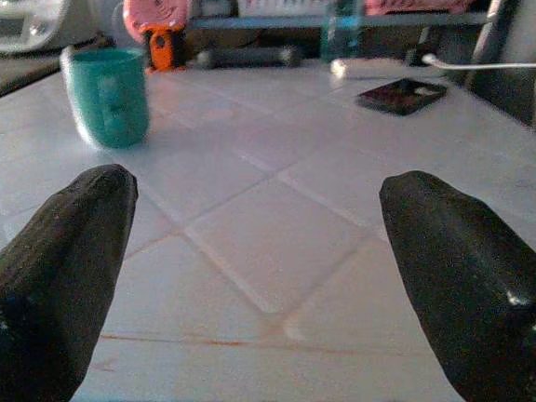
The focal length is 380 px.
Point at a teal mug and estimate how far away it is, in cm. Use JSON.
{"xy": [104, 80], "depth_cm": 34.1}
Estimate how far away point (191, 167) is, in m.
0.354
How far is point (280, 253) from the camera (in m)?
0.245
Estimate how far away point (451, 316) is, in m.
0.070
